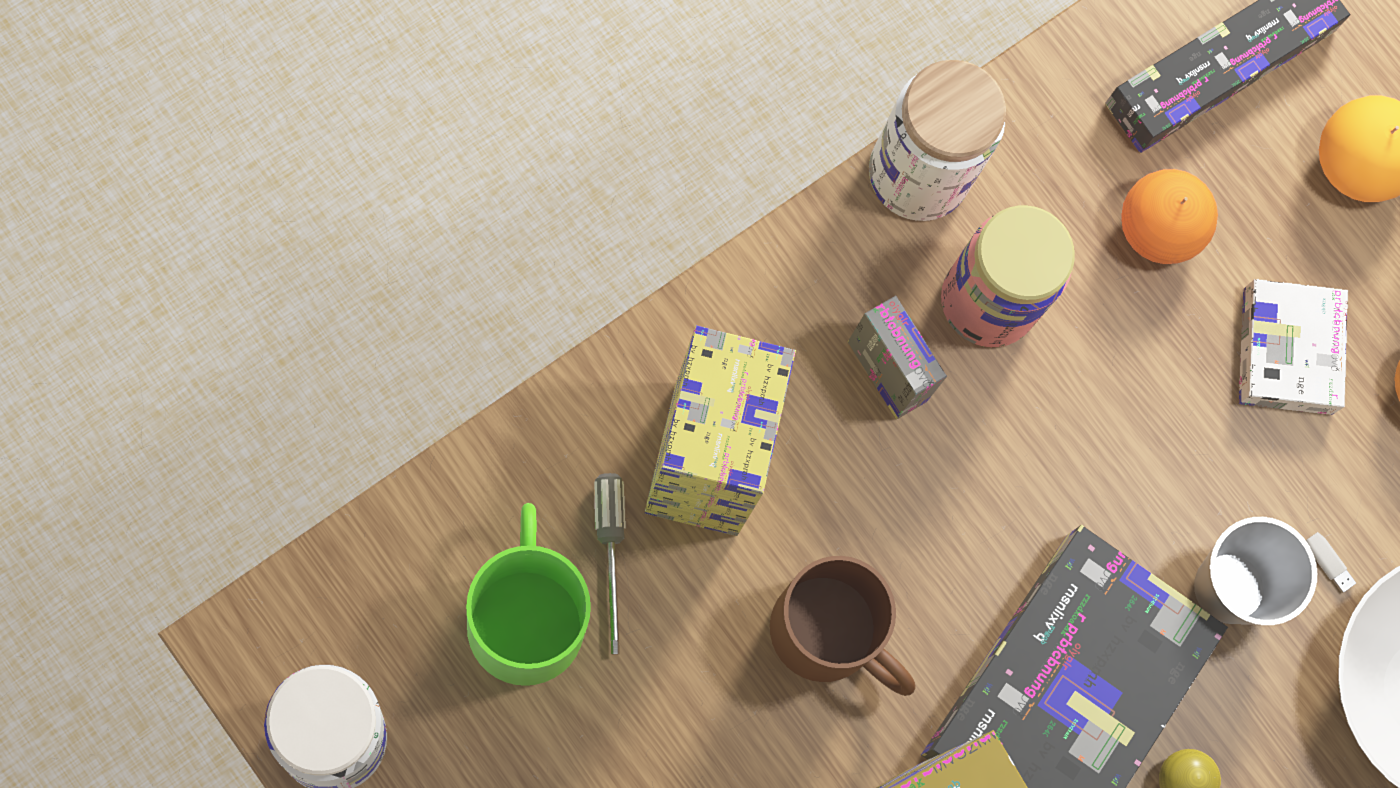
(1) how far away is the plug at (x=1330, y=562) from the camera in this shot
Answer in cm.
Solution: Roughly 172 centimeters
(2) Estimate the true distance between the plug at (x=1330, y=562) and the jar at (x=1008, y=276). Answer in cm.
Solution: Roughly 33 centimeters
(3) Distance of the surface at (x=1318, y=653) from the lens? Answer in cm.
Solution: Roughly 172 centimeters
(4) Based on this photo, what's the distance between the surface at (x=1250, y=373) and the box at (x=720, y=431)? Answer in cm.
Solution: Roughly 43 centimeters
